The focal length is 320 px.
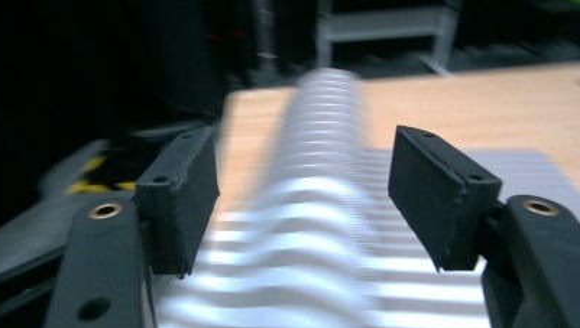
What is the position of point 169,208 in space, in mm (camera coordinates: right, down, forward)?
(-29, 11, 74)

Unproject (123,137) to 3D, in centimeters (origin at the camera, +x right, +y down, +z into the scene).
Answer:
(-75.9, -11.9, 141.9)

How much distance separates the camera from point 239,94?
503 millimetres

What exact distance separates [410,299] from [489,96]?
14.49 inches

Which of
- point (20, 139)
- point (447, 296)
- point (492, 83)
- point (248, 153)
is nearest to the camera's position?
point (447, 296)

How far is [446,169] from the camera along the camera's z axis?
0.079m

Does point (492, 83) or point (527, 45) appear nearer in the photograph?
point (492, 83)

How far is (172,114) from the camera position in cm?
160.7

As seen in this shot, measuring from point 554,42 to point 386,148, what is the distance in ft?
8.475

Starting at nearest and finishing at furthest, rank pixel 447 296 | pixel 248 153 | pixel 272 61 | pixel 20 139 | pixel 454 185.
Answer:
pixel 454 185 → pixel 447 296 → pixel 248 153 → pixel 20 139 → pixel 272 61

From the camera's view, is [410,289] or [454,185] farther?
[410,289]

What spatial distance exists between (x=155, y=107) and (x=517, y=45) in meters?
2.329

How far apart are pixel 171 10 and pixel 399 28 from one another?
122.8 cm

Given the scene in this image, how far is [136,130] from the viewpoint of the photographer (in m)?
1.534

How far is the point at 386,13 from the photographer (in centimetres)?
188.2

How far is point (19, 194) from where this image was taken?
1237 millimetres

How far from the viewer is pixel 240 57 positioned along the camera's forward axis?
1781 millimetres

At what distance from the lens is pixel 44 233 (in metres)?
1.199

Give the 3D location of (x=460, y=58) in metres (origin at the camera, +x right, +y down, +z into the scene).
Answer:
(1.169, -0.723, 2.144)

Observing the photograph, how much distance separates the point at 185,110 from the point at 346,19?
1080 millimetres

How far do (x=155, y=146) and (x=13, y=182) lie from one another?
540mm

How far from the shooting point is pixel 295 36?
1.977 m

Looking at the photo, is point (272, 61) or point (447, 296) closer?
point (447, 296)
